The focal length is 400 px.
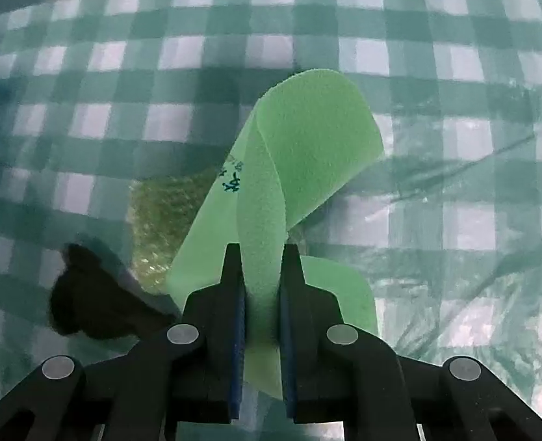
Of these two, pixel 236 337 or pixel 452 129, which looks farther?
pixel 452 129

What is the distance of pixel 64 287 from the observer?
225 mm

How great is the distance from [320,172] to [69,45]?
0.292 meters

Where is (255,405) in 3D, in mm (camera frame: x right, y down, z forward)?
(-8, 114, 226)

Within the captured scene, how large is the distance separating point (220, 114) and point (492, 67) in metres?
0.197

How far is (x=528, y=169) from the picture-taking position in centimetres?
22.2

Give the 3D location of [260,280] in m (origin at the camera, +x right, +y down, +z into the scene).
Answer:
(-0.003, 0.015, 0.103)

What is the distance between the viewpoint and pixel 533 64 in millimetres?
231

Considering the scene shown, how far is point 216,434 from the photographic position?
226 millimetres

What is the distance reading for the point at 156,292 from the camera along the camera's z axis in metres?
0.243

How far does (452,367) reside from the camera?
0.070 meters

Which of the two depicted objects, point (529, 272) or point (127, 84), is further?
point (127, 84)

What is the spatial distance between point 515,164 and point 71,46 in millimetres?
367

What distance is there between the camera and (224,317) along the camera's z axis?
3.48 inches

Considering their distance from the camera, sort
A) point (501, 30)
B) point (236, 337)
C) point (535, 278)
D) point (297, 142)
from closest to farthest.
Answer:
1. point (236, 337)
2. point (297, 142)
3. point (535, 278)
4. point (501, 30)

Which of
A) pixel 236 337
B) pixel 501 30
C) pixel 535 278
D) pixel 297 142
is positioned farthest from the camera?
pixel 501 30

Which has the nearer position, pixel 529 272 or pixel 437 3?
pixel 529 272

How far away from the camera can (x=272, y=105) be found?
0.121 m

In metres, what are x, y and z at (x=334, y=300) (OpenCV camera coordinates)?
(0.016, 0.020, 0.097)

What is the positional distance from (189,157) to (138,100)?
66 millimetres

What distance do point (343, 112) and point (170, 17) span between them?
22.3 centimetres

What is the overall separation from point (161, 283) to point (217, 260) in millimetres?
127

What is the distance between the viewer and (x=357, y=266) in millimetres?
233
